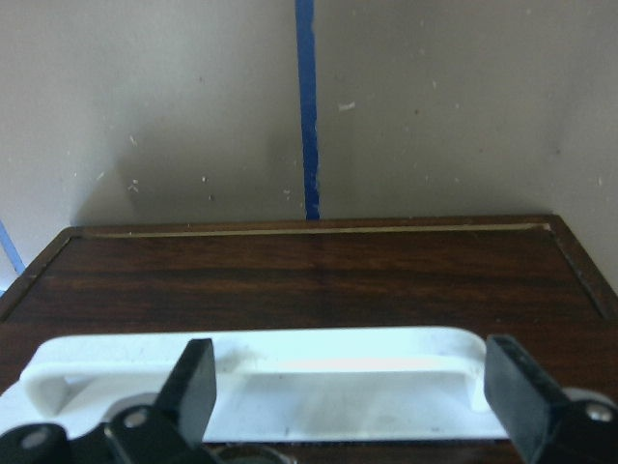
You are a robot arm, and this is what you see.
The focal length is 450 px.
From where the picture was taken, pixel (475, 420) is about 7.0 inches away.
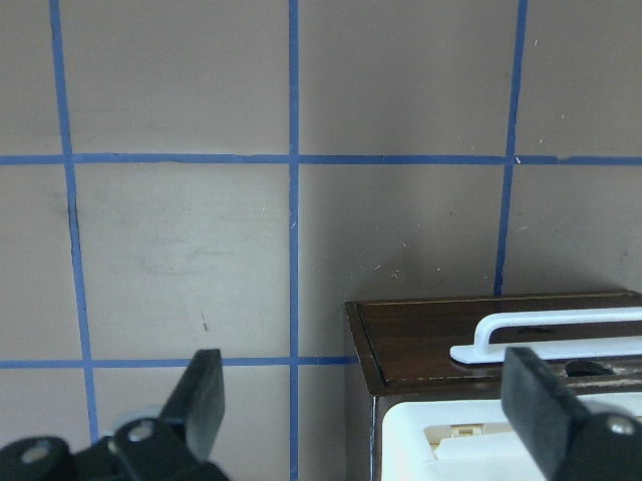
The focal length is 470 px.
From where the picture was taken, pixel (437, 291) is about 21.5 inches away.
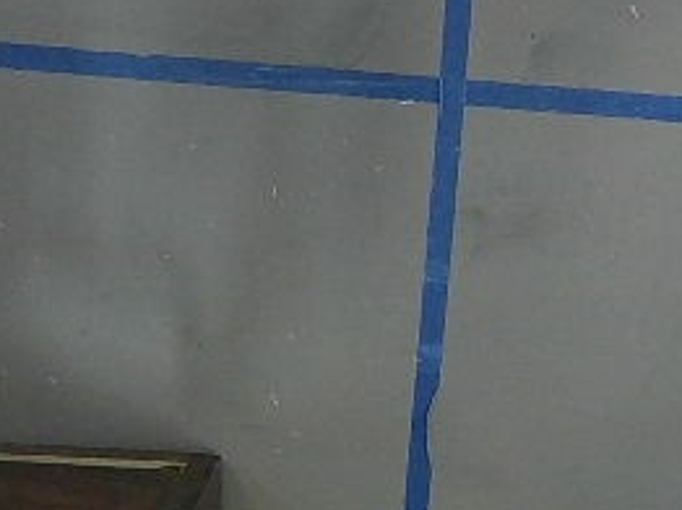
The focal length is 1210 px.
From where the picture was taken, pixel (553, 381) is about 18.8 inches away.
